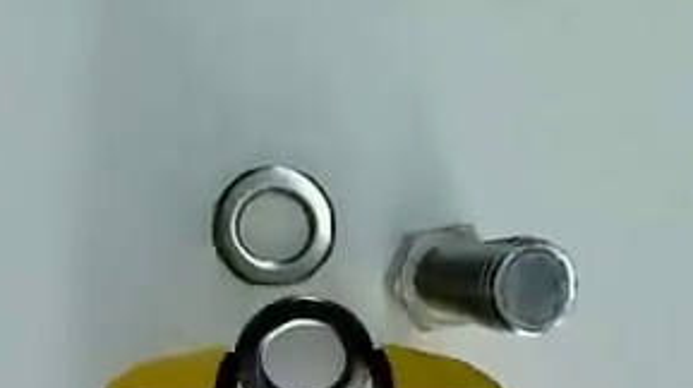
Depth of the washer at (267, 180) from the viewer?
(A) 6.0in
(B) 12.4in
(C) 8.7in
A
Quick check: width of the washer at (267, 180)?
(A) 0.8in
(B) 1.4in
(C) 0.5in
B
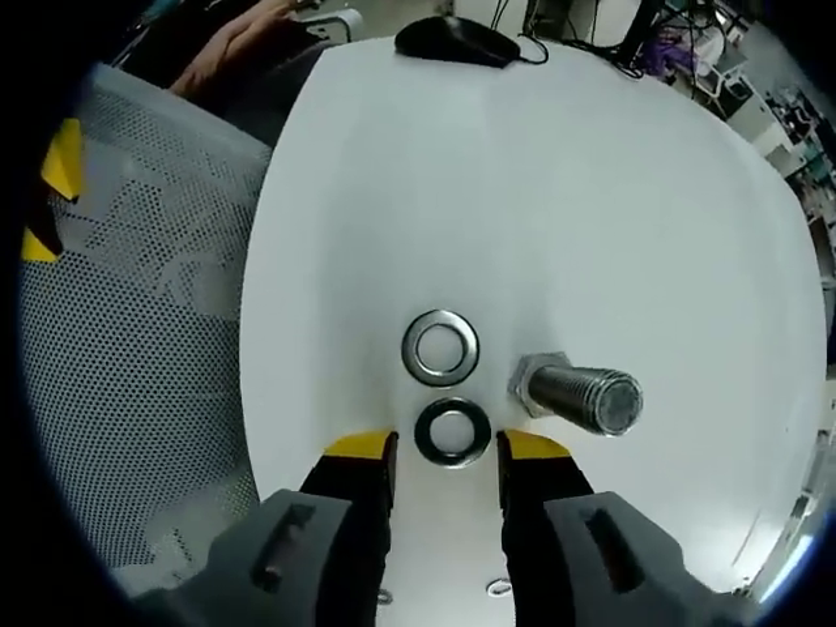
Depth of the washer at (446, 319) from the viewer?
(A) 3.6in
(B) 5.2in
B
